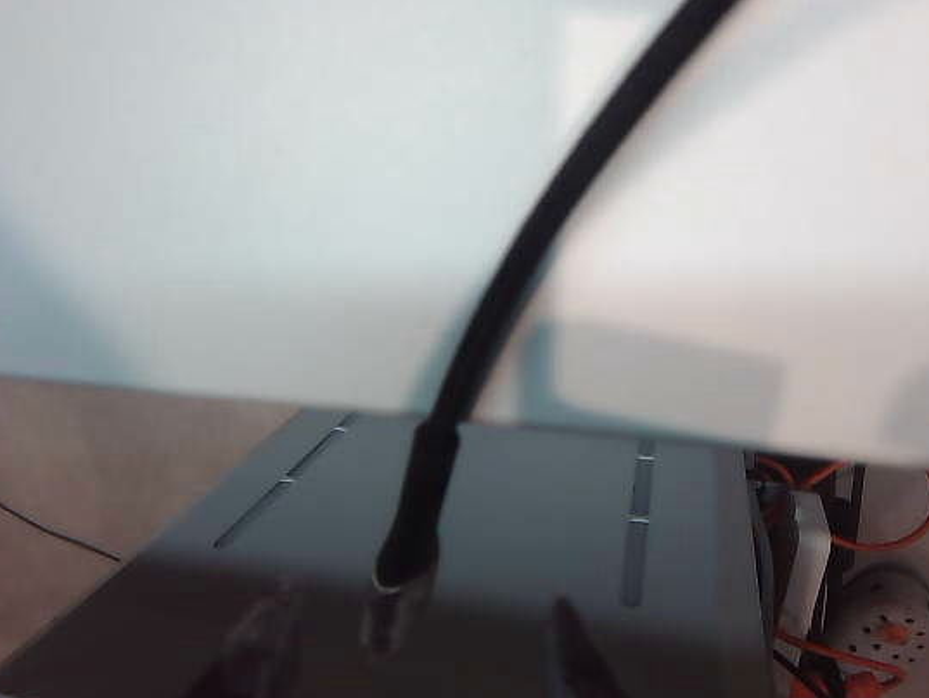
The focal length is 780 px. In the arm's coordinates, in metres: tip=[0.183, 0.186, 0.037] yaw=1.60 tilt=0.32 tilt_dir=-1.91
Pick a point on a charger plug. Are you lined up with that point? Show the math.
Charger plug: at (390, 593)
Where the gripper would land: (443, 558)
Error right in the picture ~ -0.007 m
Error up in the picture ~ -0.008 m
Picture right, in the arm's axes = (cos(yaw), sin(yaw)) = (cos(1.60), sin(1.60)) = (-0.029, 1.000)
Picture up, in the arm's axes = (-sin(yaw), cos(yaw)) = (-1.000, -0.029)
Move = error right * picture right + error up * picture up = -0.007 * (-0.029, 1.000) + (-0.008) * (-1.000, -0.029) = (0.008, -0.007) m
Target = tip + move = (0.183, 0.186) + (0.008, -0.007) = (0.191, 0.179) m
Distance to move = sqrt(0.008**2 + (-0.007)**2) = 0.011 m
Lined up (within 0.02 m)? 0.011 < 0.02, so yes
